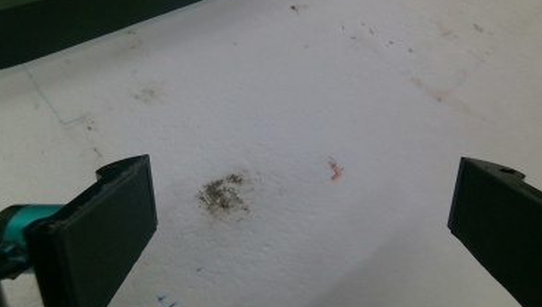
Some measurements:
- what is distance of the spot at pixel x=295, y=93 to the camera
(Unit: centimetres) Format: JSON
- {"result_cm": 17.9}
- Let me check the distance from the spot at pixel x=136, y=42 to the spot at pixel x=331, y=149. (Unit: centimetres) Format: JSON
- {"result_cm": 13.4}
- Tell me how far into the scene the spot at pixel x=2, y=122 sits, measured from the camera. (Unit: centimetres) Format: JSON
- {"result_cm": 14.6}
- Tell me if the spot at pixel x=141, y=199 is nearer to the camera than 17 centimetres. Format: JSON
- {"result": true}
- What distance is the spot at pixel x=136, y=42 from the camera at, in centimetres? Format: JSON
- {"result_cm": 18.7}
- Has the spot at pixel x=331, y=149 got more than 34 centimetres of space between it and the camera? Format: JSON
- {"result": false}
